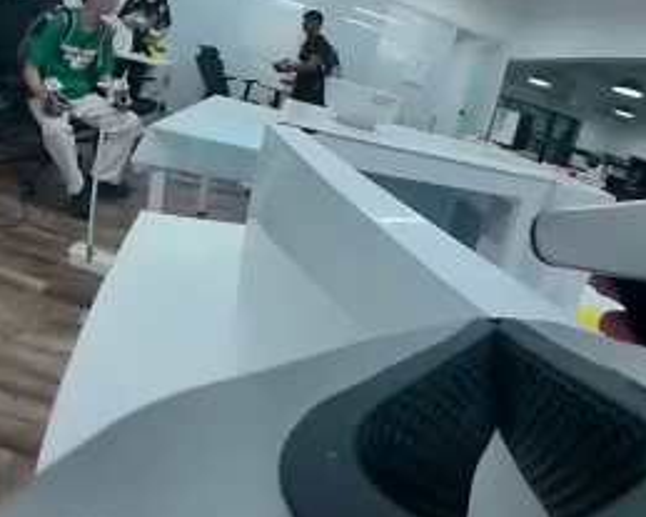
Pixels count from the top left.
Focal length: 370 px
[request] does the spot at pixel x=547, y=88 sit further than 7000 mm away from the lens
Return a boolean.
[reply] false
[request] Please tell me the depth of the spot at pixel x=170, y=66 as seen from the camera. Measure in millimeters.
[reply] about 3485 mm
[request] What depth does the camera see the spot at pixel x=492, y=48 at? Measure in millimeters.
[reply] about 4641 mm
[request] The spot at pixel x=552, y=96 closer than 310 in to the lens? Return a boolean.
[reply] true
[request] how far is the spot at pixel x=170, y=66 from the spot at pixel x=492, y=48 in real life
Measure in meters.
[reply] about 4.34 m
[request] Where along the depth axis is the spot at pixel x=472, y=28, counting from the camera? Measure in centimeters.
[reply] about 459 cm
